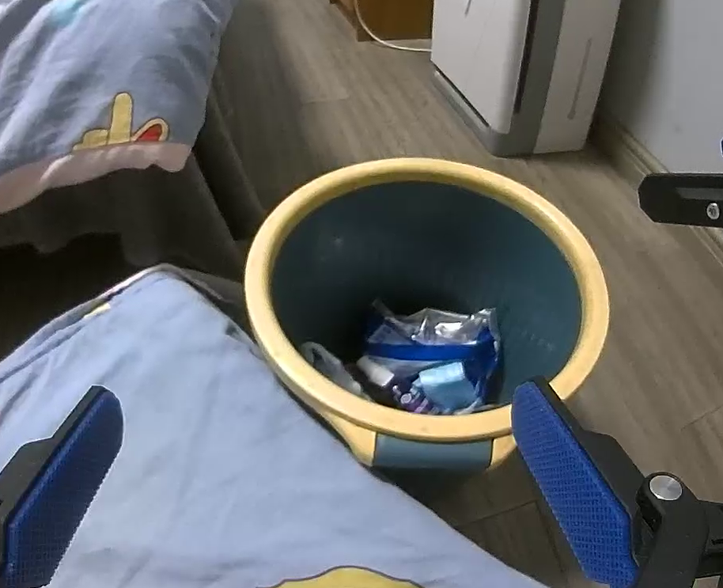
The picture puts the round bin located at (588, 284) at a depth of 33 cm.
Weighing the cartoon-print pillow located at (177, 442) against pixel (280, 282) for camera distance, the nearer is the cartoon-print pillow located at (177, 442).
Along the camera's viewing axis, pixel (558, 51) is 75 cm out.
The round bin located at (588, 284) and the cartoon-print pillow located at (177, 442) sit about 30 cm from each other.
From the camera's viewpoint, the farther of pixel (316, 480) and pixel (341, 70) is pixel (341, 70).
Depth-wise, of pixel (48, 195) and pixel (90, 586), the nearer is pixel (90, 586).
